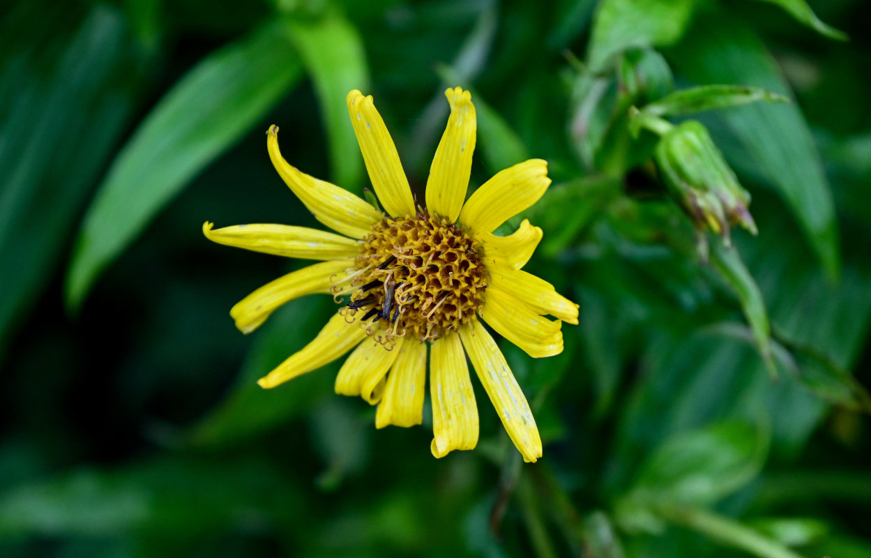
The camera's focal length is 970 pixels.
(1) Between the out-of-focus leaf near (x=181, y=146) and the arnica flower near (x=415, y=281), what's the distance? A rough figure will do. Don't use digits.
Solution: six centimetres
(2) Compute the depth difference, the out-of-focus leaf near (x=181, y=146) minus the arnica flower near (x=415, y=281). A rough figure will do. Don't use digits.
Solution: three centimetres
(3) Distance of the spot at (x=471, y=35) from the lens? A rough figure will do. Don't use digits.
Solution: twenty centimetres
